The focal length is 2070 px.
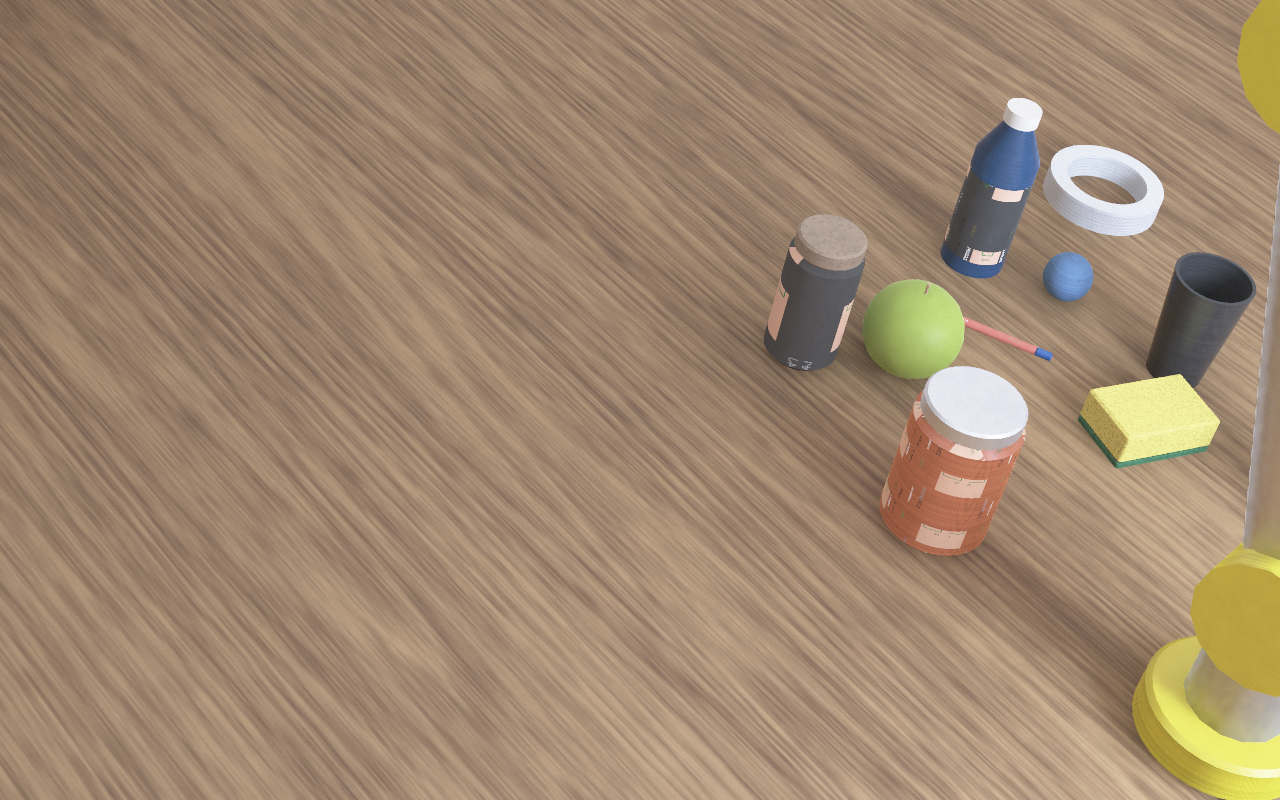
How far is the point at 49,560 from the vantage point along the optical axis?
4.549 feet

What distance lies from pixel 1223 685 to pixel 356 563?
59.3 cm

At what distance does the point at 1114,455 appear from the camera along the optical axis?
1.648 meters

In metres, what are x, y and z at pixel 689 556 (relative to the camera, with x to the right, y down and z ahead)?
(0.036, 0.113, 1.495)

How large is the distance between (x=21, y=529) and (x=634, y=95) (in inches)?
30.05

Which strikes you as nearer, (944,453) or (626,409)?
(944,453)

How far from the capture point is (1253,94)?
1177mm

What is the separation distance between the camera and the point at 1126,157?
1.952m

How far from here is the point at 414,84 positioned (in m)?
1.877

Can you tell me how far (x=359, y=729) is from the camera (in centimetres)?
132.8

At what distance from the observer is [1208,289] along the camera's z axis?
173.3 centimetres

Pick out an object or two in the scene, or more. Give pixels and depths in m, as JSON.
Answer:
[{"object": "ball", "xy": [1068, 276], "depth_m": 1.776}, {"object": "jar", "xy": [816, 292], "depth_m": 1.612}]

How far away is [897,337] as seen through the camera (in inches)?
64.56

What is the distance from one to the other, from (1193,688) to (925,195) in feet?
2.032

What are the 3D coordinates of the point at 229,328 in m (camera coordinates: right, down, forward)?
(-0.314, -0.055, 1.589)

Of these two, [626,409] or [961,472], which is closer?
[961,472]

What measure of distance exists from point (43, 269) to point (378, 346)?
26.5 centimetres

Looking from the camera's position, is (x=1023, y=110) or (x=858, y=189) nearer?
(x=1023, y=110)
